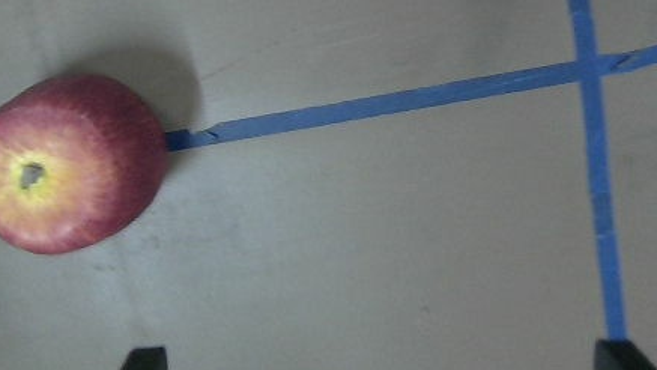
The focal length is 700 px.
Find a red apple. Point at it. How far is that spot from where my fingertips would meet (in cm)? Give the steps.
Where the fingertips would meet: pixel (376, 360), depth ~ 16.0 cm
Red apple: pixel (69, 160), depth ~ 28.4 cm
Forward = object depth - fingertip depth = 28.4 - 16.0 = 12.4 cm
Right of the fingertips ~ -11.5 cm
Down from the fingertips ~ -3.7 cm
Total distance = sqrt(forward**2 + right**2 + down**2) = sqrt(12.4**2 + (-11.5)**2 + (-3.7)**2) = 17.3 cm
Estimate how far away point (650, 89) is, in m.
0.324
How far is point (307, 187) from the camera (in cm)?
34.1
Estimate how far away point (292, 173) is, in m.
0.340
